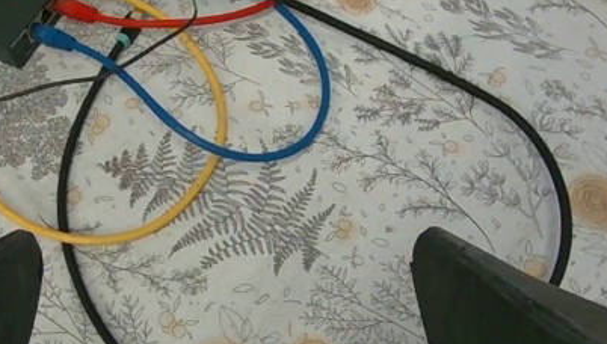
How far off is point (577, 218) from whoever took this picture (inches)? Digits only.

17.1

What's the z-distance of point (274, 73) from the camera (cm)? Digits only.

47.3

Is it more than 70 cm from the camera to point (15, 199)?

nope

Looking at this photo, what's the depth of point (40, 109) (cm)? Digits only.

44.8

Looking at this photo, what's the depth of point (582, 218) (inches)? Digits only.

17.1

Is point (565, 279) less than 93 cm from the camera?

yep

